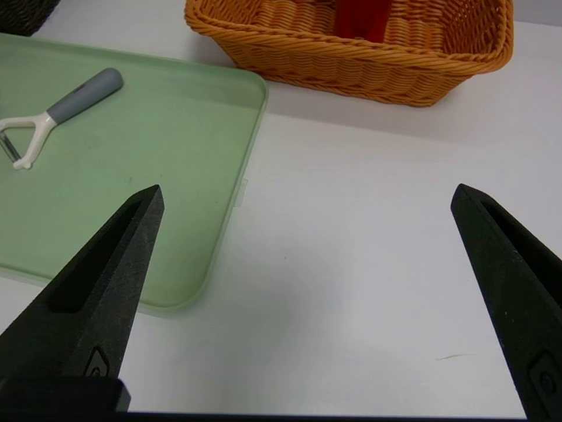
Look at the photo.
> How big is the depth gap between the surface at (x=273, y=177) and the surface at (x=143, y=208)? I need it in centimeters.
26.4 cm
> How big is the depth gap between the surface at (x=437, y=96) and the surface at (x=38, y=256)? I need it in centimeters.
5.2 cm
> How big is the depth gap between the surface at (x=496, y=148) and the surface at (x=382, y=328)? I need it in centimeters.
8.2 cm
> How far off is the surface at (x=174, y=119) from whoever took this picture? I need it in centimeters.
40.0 cm
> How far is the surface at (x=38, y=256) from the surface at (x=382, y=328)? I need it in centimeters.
30.0 cm
